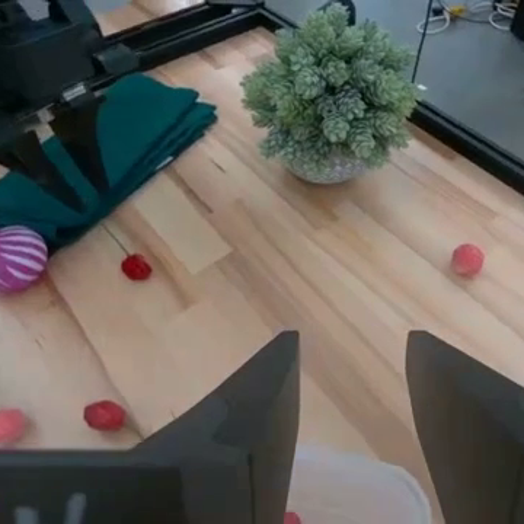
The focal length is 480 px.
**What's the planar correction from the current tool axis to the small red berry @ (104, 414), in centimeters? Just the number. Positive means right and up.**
(-14.9, -14.3)

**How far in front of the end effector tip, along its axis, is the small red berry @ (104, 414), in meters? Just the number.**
0.157

